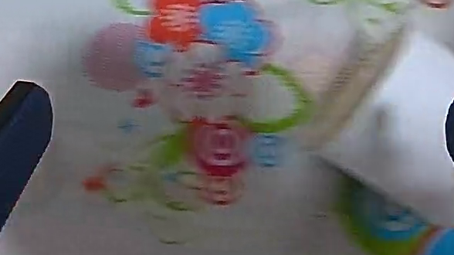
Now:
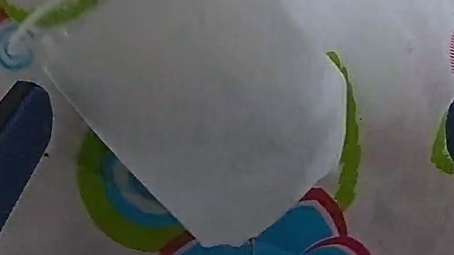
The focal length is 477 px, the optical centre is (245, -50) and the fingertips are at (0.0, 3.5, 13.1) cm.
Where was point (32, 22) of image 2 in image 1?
[276, 130]
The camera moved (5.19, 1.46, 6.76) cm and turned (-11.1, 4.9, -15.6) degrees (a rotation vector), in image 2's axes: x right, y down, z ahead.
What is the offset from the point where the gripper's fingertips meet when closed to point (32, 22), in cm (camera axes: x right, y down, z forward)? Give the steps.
Same point in image 1: (276, 130)
Lens distortion: too large to triangulate
Depth by eye ≈ 15.2 cm
Right of the camera ≈ -7.4 cm
Down from the camera ≈ 2.5 cm
From the fingertips = (right, down, depth) − fingertips = (-7.4, 2.5, 15.2) − (0.0, 3.5, 13.1) = (-7.4, -1.0, 2.1) cm
Is that point where the fingertips would close? no
